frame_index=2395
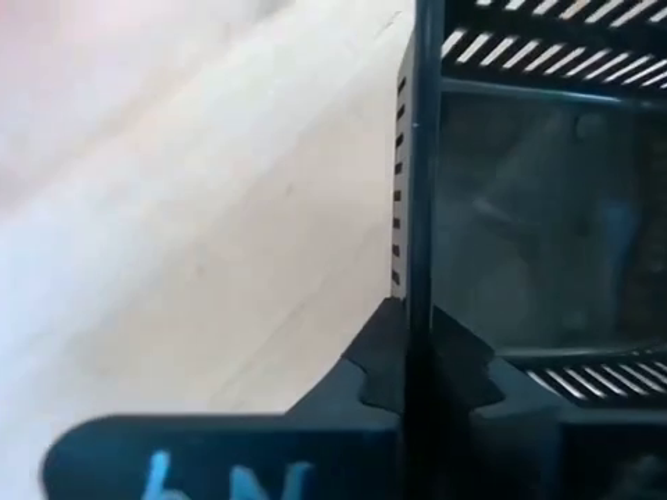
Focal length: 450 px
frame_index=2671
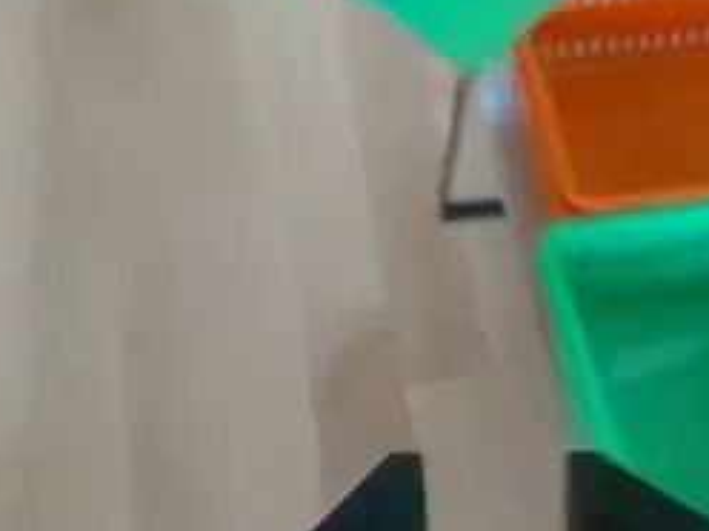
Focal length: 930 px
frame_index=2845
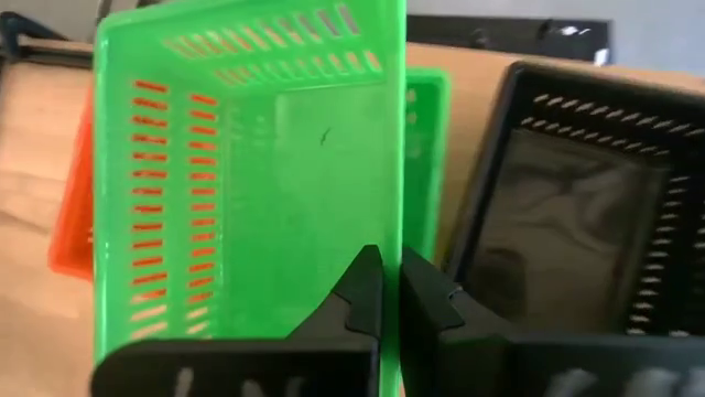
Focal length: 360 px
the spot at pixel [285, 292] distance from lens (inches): 7
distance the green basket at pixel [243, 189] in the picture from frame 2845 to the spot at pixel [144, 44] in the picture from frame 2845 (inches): 3
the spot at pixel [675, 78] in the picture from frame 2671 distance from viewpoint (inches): 15
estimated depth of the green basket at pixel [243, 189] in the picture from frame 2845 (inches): 7
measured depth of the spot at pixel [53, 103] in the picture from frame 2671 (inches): 23
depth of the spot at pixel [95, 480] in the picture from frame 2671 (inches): 18
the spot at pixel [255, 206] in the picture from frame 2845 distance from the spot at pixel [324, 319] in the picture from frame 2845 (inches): 5
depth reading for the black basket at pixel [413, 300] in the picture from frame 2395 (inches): 3
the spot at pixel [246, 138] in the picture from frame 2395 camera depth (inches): 7
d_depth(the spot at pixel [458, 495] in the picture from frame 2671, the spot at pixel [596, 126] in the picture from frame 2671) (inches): 3
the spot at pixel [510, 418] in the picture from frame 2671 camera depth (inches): 19
